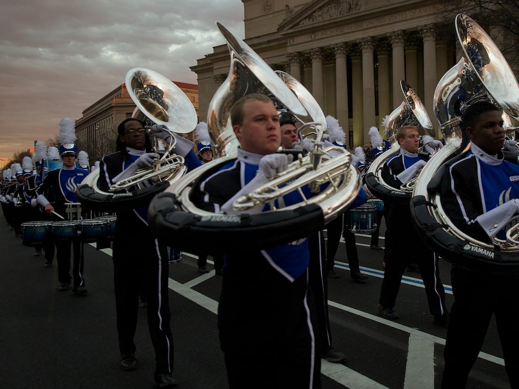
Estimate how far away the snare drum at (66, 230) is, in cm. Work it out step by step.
Edges: (51, 230), (78, 230)
Real size ≈ 35.9 cm
Apparent size = 78 − 51 = 27 px
Focal length ≈ 510 px
Distance from the camera = focal length × real size ÷ apparent size = 510 × 35.9 ÷ 27 = 678.1 cm
